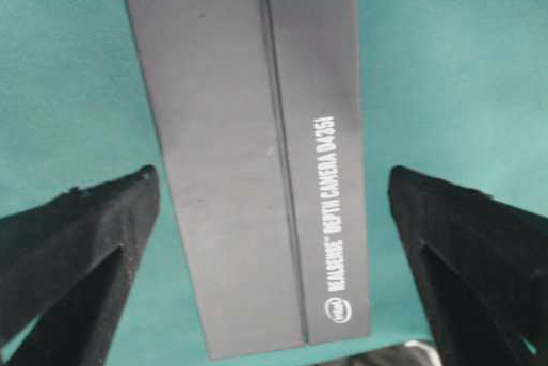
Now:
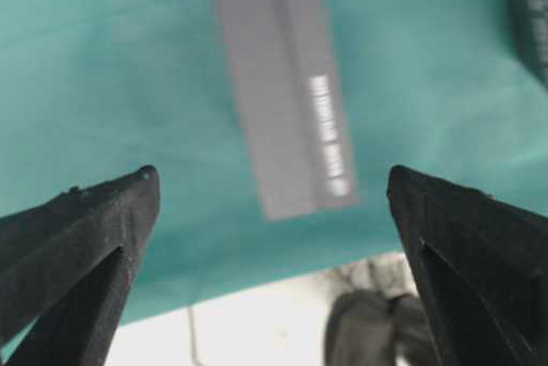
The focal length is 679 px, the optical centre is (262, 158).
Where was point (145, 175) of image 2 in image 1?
on the gripper
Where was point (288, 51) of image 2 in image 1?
[262, 63]
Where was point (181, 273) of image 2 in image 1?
out of view
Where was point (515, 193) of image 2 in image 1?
out of view
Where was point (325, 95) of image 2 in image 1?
[330, 153]
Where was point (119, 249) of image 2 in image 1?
on the gripper
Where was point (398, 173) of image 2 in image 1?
on the gripper
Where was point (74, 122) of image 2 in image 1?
out of view
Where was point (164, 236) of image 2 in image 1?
hidden
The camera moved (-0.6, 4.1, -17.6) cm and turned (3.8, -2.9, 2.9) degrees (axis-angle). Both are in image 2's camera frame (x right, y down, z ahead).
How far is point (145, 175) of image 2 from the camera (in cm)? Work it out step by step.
Match in image 1: it moves with the camera, so can't triangulate
Depth by eye ≈ 15.5 cm
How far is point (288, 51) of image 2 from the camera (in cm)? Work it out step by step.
Match in image 1: (262, 63)
Lens distortion: small
Corrected for the turn = (262, 63) rotated by (-3.8, 2.9, -2.9) degrees = (293, 108)
Parallax in y = 108 - 51 = 57 px
Pixels from centre = 108 - 158 = -50 px
Depth = (focal length * move down - pixels from centre * move ahead) / parallax = (679 * 4.1 - (-50) * (-17.6)) / 57 = (2783.9 - 880) / 57 = 1903.9 / 57 = 33.4 cm
